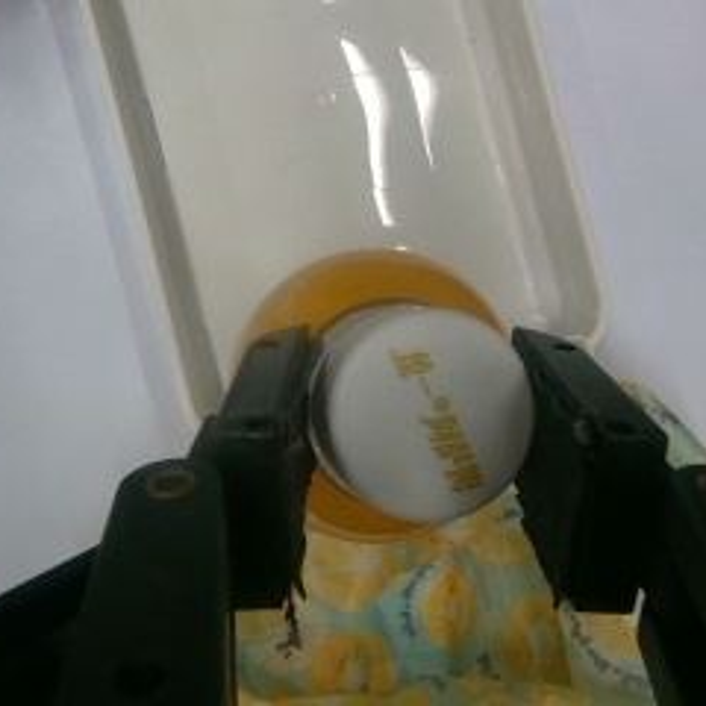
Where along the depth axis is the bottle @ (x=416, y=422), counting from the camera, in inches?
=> 3.5
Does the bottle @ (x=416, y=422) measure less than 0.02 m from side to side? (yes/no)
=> no
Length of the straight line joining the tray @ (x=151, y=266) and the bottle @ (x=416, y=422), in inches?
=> 8.6
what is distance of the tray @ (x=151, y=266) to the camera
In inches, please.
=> 11.1
